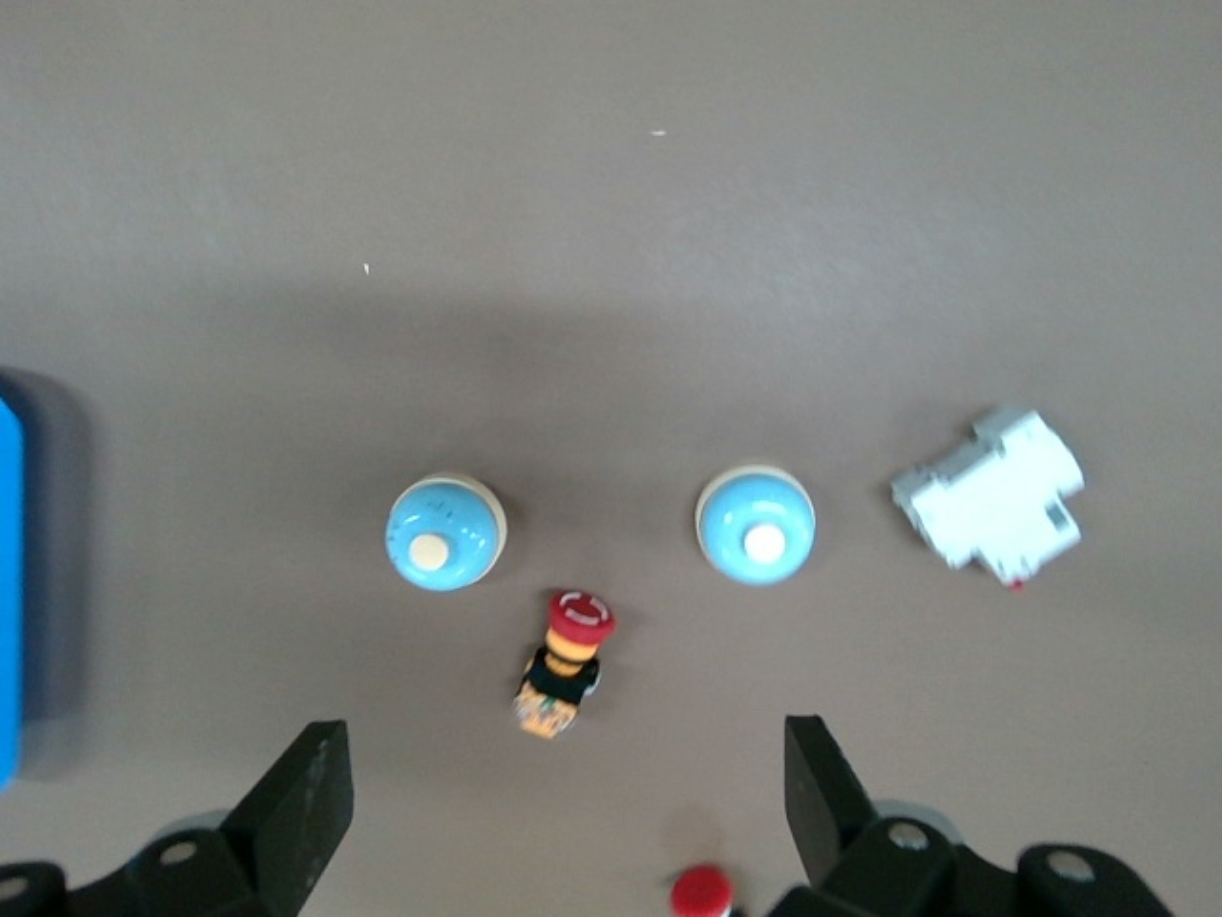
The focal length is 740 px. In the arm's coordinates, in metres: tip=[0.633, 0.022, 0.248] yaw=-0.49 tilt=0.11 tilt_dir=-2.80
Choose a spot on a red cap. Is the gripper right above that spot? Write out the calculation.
Red cap: at (583, 616)
Going straight down, the gripper lands at: (625, 480)
Error right in the image ≈ -0.021 m
Error up in the image ≈ -0.069 m
Image right, in the arm's axes = (cos(yaw), sin(yaw)) = (cos(-0.49), sin(-0.49)) = (0.882, -0.471)
Image up, in the arm's axes = (-sin(yaw), cos(yaw)) = (0.471, 0.882)
Move = error right × image right + error up × image up = -0.021 × (0.882, -0.471) + (-0.069) × (0.471, 0.882) = (-0.051, -0.051) m
Goal = tip + move = (0.633, 0.022) + (-0.051, -0.051) = (0.582, -0.029) m
Length of the move = √((-0.051)² + (-0.051)²) = 0.072 m
Lined up (within 0.02 m)? 0.072 ≥ 0.02, so no
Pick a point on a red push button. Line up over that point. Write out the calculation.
Red push button: at (701, 889)
Going straight down, the gripper lands at: (625, 480)
Error right in the image ≈ 0.045 m
Error up in the image ≈ -0.249 m
Image right, in the arm's axes = (cos(yaw), sin(yaw)) = (cos(-0.49), sin(-0.49)) = (0.882, -0.471)
Image up, in the arm's axes = (-sin(yaw), cos(yaw)) = (0.471, 0.882)
Move = error right × image right + error up × image up = 0.045 × (0.882, -0.471) + (-0.249) × (0.471, 0.882) = (-0.078, -0.241) m
Goal = tip + move = (0.633, 0.022) + (-0.078, -0.241) = (0.555, -0.219) m
Length of the move = √((-0.078)² + (-0.241)²) = 0.253 m
Lined up before moving (within 0.02 m)? 0.253 ≥ 0.02, so no
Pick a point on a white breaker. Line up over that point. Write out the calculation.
White breaker: at (991, 497)
Going straight down, the gripper lands at: (625, 480)
Error right in the image ≈ 0.183 m
Error up in the image ≈ 0.000 m
Image right, in the arm's axes = (cos(yaw), sin(yaw)) = (cos(-0.49), sin(-0.49)) = (0.882, -0.471)
Image up, in the arm's axes = (-sin(yaw), cos(yaw)) = (0.471, 0.882)
Move = error right × image right + error up × image up = 0.183 × (0.882, -0.471) + 0.000 × (0.471, 0.882) = (0.161, -0.086) m
Goal = tip + move = (0.633, 0.022) + (0.161, -0.086) = (0.794, -0.064) m
Length of the move = √(0.161² + (-0.086)²) = 0.183 m
Lined up before moving (within 0.02 m)? 0.183 ≥ 0.02, so no
